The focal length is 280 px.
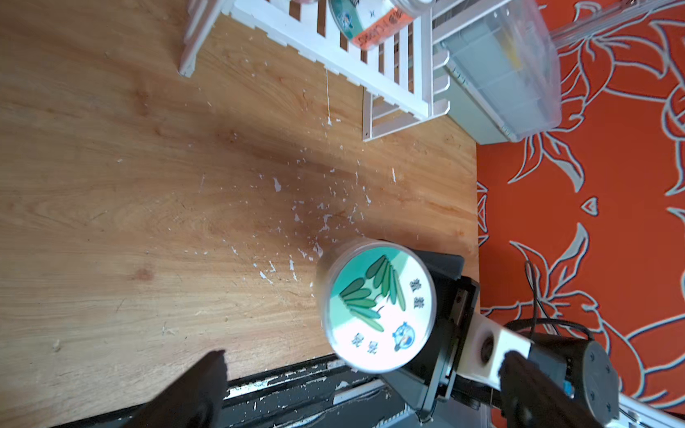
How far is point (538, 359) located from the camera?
0.666 ft

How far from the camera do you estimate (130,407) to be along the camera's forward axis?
0.925ft

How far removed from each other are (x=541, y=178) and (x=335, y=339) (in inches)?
30.13

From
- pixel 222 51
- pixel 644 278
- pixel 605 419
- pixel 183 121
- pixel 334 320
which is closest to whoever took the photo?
pixel 334 320

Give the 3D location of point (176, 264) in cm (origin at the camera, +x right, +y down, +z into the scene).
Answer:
(-17.7, 5.1, 31.0)

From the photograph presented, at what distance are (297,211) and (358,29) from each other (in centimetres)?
23.0

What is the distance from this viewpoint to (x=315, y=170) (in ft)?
1.41

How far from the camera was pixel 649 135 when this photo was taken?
0.55 meters

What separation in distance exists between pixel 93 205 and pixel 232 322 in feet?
0.58

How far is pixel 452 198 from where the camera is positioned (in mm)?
693

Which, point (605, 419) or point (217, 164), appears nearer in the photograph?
point (605, 419)

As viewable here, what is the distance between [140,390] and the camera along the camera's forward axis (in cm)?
28.6

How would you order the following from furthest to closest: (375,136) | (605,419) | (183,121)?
(375,136), (183,121), (605,419)

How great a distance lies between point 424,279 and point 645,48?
0.82 metres

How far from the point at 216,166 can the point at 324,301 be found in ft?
0.77

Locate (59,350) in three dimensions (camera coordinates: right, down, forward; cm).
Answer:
(-24.1, 10.9, 25.5)

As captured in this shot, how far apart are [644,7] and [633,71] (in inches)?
5.02

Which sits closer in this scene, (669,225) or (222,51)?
(222,51)

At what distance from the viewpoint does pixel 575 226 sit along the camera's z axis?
2.096 feet

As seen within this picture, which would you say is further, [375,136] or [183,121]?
[375,136]

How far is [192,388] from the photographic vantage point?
81 mm

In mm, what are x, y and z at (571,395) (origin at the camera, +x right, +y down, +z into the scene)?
(190, 141, 219)

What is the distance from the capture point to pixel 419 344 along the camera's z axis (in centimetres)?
19.7
